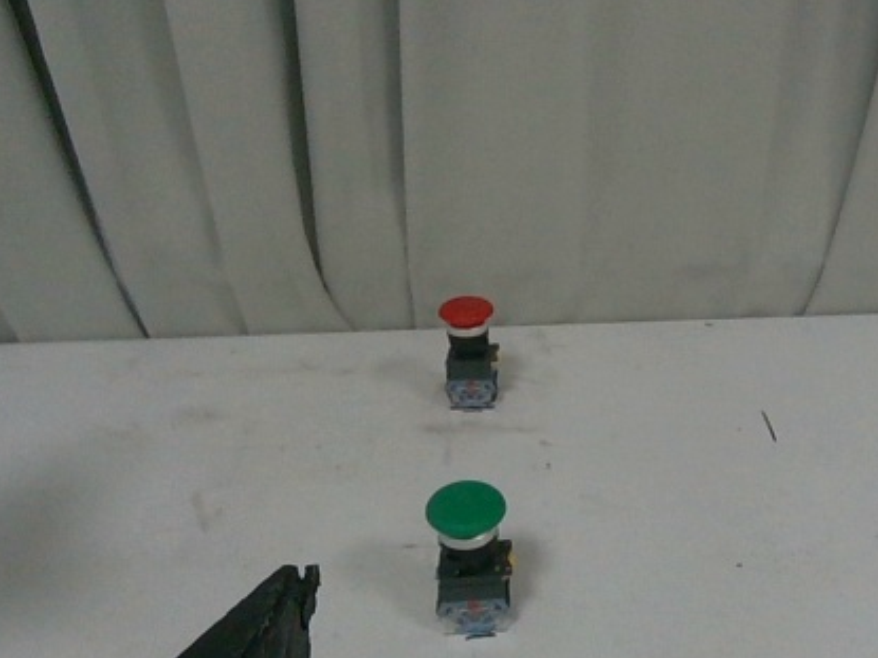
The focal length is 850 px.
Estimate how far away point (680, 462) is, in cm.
55.4
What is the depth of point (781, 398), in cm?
61.7
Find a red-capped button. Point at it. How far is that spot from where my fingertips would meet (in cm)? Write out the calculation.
Where the fingertips would meet: pixel (620, 569), depth ≈ 10.0 cm
Red-capped button: pixel (464, 312), depth ≈ 57.8 cm
Forward = object depth - fingertip depth = 57.8 - 10.0 = 47.8 cm
Right of the fingertips ≈ -6.9 cm
Down from the fingertips ≈ -6.9 cm
Distance = sqrt(forward^2 + right^2 + down^2) = sqrt(47.8^2 + (-6.9)^2 + (-6.9)^2) = 48.8 cm
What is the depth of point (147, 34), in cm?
56.5
